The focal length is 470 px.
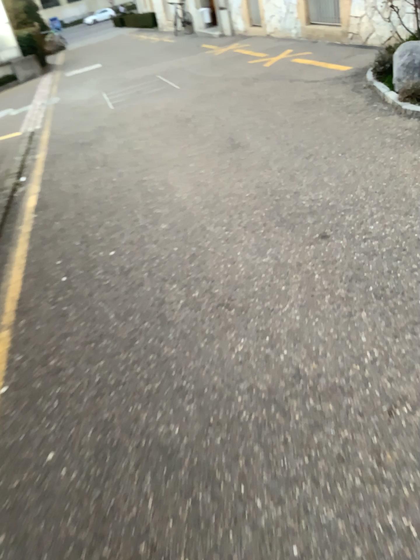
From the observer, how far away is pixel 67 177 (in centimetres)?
486

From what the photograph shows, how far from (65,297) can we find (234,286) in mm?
1040

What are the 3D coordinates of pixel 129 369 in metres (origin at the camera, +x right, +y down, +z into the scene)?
(-0.35, 0.42, 2.07)

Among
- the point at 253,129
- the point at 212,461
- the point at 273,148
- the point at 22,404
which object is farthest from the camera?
the point at 253,129

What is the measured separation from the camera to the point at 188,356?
6.70ft

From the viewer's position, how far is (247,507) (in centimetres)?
140

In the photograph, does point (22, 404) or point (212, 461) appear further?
point (22, 404)

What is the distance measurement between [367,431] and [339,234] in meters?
1.32

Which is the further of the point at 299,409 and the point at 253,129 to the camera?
the point at 253,129

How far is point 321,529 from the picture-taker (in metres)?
1.29

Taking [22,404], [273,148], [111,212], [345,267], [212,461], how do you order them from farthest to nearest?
[273,148]
[111,212]
[345,267]
[22,404]
[212,461]

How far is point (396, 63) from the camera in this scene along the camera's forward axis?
4.19 metres

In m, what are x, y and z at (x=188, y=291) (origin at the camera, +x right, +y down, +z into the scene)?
(-0.11, 0.09, 2.48)

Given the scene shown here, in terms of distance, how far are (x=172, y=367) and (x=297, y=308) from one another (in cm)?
62

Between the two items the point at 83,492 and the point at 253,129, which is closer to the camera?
the point at 83,492

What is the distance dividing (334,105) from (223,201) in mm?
2281

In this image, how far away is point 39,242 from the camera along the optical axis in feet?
11.8

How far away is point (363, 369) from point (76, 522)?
111 centimetres

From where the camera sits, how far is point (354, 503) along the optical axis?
1331 millimetres

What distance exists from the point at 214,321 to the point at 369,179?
1.62 meters

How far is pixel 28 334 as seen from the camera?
2.51 metres

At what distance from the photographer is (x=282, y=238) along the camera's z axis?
8.85 ft

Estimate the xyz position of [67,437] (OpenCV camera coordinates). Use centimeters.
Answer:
(-55, 63, 182)
